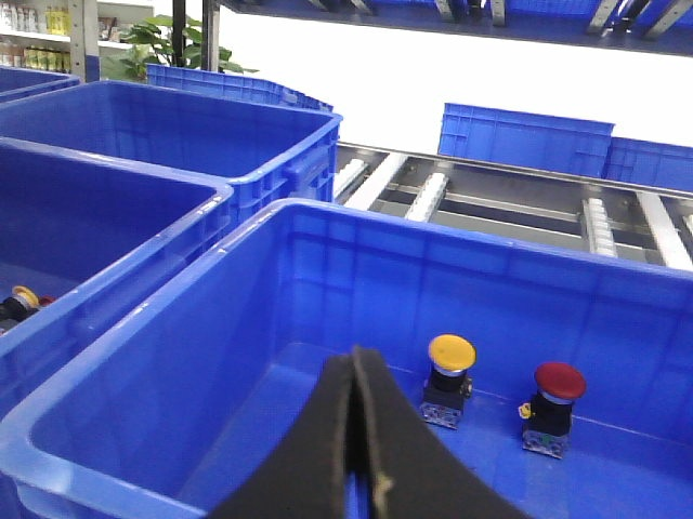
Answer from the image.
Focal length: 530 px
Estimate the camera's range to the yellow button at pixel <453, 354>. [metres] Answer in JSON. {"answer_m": 0.423}
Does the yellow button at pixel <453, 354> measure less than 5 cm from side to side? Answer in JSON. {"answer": true}
